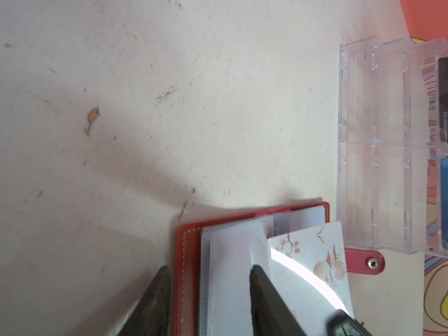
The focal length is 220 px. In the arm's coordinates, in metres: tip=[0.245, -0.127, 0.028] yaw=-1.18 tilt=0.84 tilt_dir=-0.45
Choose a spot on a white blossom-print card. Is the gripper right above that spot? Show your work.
White blossom-print card: at (309, 253)
Where the gripper would land: (190, 270)
Gap right in the image ≈ 0.083 m
Gap up in the image ≈ -0.007 m (measured in the arm's xy plane; from this camera angle, the point appears above the landing spot)
Image right, in the arm's axes = (cos(yaw), sin(yaw)) = (cos(-1.18), sin(-1.18)) = (0.381, -0.925)
Image up, in the arm's axes = (-sin(yaw), cos(yaw)) = (0.925, 0.381)
Move = gap right * image right + gap up * image up = 0.083 * (0.381, -0.925) + (-0.007) * (0.925, 0.381) = (0.025, -0.079) m
Target = tip + move = (0.245, -0.127) + (0.025, -0.079) = (0.270, -0.206) m
Length of the move = sqrt(0.025^2 + (-0.079)^2) = 0.083 m
Lined up (within 0.02 m)? 0.083 >= 0.02, so no
